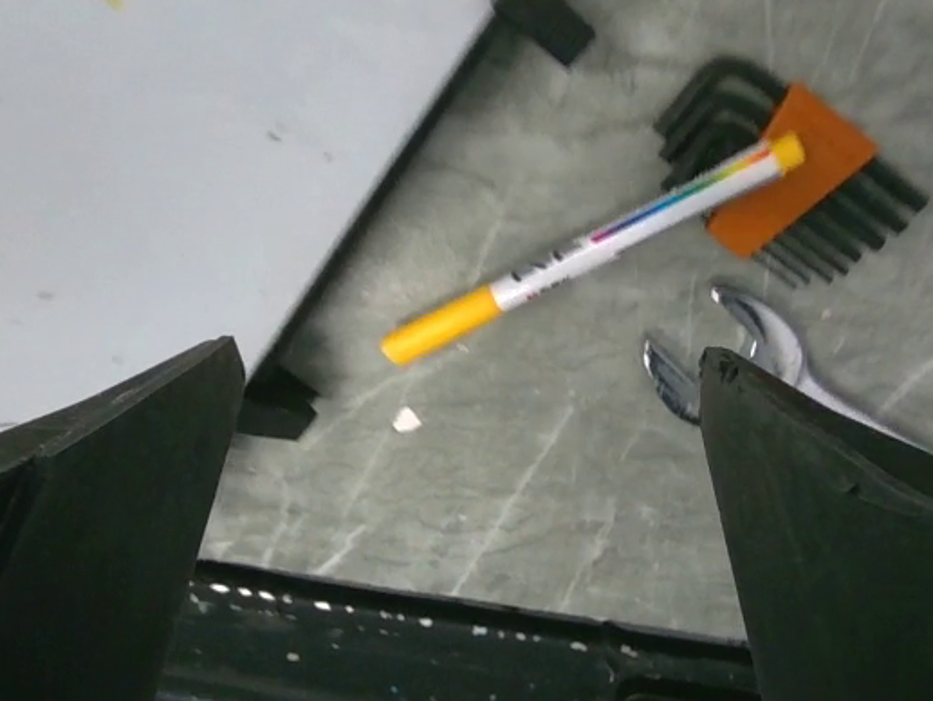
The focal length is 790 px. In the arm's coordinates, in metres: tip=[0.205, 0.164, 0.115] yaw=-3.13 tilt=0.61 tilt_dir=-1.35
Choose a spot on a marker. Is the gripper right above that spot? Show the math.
Marker: pixel (775, 158)
Spot straight below the gripper: (525, 231)
Gap right in the picture ≈ 0.071 m
Gap up in the picture ≈ 0.028 m
Picture right, in the arm's axes = (cos(yaw), sin(yaw)) = (cos(-3.13), sin(-3.13)) = (-1.000, -0.012)
Picture up, in the arm's axes = (-sin(yaw), cos(yaw)) = (0.012, -1.000)
Move = gap right × picture right + gap up × picture up = 0.071 × (-1.000, -0.012) + 0.028 × (0.012, -1.000) = (-0.071, -0.029) m
Goal = tip + move = (0.205, 0.164) + (-0.071, -0.029) = (0.134, 0.135) m
Distance to move = √((-0.071)² + (-0.029)²) = 0.077 m
Lined up (within 0.02 m)? 0.077 ≥ 0.02, so no
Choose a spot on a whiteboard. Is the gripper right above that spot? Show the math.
Whiteboard: pixel (94, 46)
Spot straight below the gripper: (525, 231)
Gap right in the picture ≈ -0.091 m
Gap up in the picture ≈ 0.058 m
Picture right, in the arm's axes = (cos(yaw), sin(yaw)) = (cos(-3.13), sin(-3.13)) = (-1.000, -0.012)
Picture up, in the arm's axes = (-sin(yaw), cos(yaw)) = (0.012, -1.000)
Move = gap right × picture right + gap up × picture up = -0.091 × (-1.000, -0.012) + 0.058 × (0.012, -1.000) = (0.092, -0.057) m
Goal = tip + move = (0.205, 0.164) + (0.092, -0.057) = (0.297, 0.107) m
Distance to move = √(0.092² + (-0.057)²) = 0.108 m
Lined up (within 0.02 m)? 0.108 ≥ 0.02, so no
